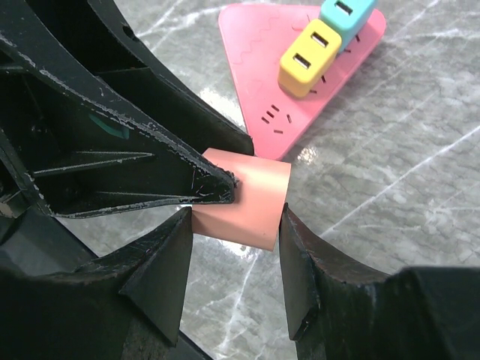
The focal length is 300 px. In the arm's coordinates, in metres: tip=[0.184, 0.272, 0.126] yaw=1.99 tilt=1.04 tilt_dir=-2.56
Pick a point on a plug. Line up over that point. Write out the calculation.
Plug: pixel (310, 55)
Where the gripper would land: (235, 214)
Gap right in the picture ≈ 0.038 m
Gap up in the picture ≈ 0.102 m
Picture right, in the arm's axes = (cos(yaw), sin(yaw)) = (cos(1.99), sin(1.99)) = (-0.407, 0.913)
Picture up, in the arm's axes = (-sin(yaw), cos(yaw)) = (-0.913, -0.407)
Move = gap right * picture right + gap up * picture up = 0.038 * (-0.407, 0.913) + 0.102 * (-0.913, -0.407) = (-0.109, -0.007) m
Goal = tip + move = (0.184, 0.272) + (-0.109, -0.007) = (0.075, 0.265) m
Distance to move = sqrt((-0.109)^2 + (-0.007)^2) = 0.109 m
Lined up before the move (within 0.02 m)? 0.109 >= 0.02, so no
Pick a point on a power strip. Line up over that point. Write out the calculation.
Power strip: pixel (259, 31)
Where the gripper would land: (235, 214)
Gap right in the picture ≈ -0.004 m
Gap up in the picture ≈ 0.148 m
Picture right, in the arm's axes = (cos(yaw), sin(yaw)) = (cos(1.99), sin(1.99)) = (-0.407, 0.913)
Picture up, in the arm's axes = (-sin(yaw), cos(yaw)) = (-0.913, -0.407)
Move = gap right * picture right + gap up * picture up = -0.004 * (-0.407, 0.913) + 0.148 * (-0.913, -0.407) = (-0.133, -0.064) m
Goal = tip + move = (0.184, 0.272) + (-0.133, -0.064) = (0.051, 0.208) m
Distance to move = sqrt((-0.133)^2 + (-0.064)^2) = 0.148 m
Lined up before the move (within 0.02 m)? 0.148 >= 0.02, so no
